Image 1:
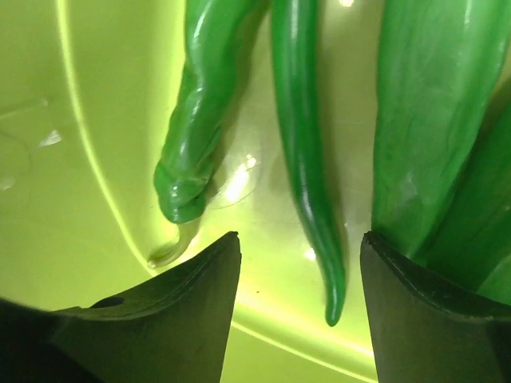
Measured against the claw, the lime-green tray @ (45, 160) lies left.
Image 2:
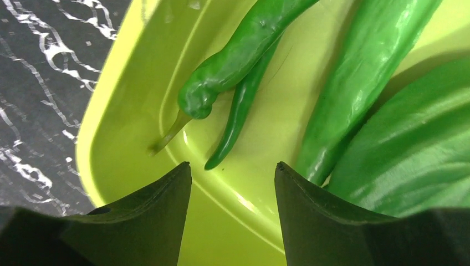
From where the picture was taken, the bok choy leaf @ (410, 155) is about 12 cm away.
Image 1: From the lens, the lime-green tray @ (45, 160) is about 12 cm away.
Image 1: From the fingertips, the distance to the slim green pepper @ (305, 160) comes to 4 cm.
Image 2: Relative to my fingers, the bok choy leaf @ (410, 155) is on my right.
